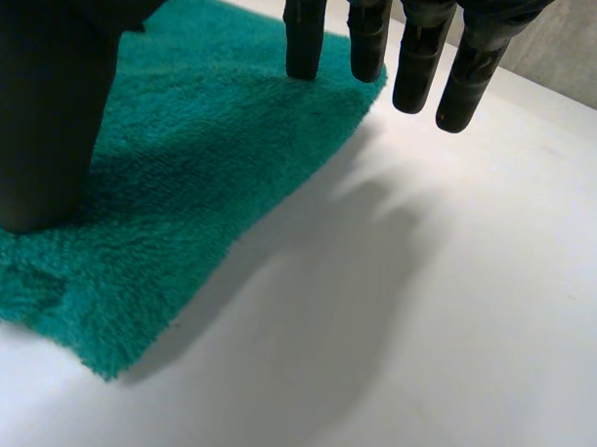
Point (573, 180) has a depth from the camera of 281 mm.
The Euclidean distance from point (240, 418) to point (529, 313) measures 141 mm.
The picture puts point (434, 309) at a depth of 174 mm.
